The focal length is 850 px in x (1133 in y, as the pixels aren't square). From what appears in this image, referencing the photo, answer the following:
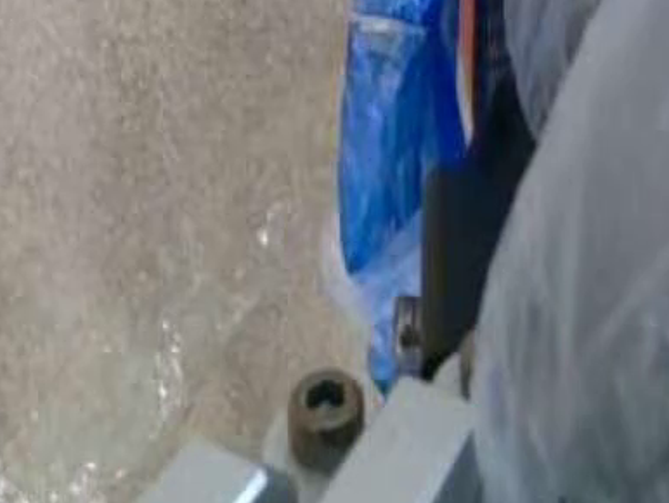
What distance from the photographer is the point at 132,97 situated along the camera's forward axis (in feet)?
1.145

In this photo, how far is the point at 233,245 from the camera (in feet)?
1.188

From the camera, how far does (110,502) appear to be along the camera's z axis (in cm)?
36.8

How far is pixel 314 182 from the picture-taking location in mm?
366

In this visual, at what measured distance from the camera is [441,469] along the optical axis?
7.9cm

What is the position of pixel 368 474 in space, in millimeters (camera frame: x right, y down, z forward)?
(3, 15, 79)

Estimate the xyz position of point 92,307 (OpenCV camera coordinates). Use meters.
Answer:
(-0.094, 0.016, 0.356)

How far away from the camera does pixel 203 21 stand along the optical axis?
350mm

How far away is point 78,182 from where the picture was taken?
349 millimetres

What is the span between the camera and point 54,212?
349mm

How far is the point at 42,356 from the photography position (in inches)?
13.96
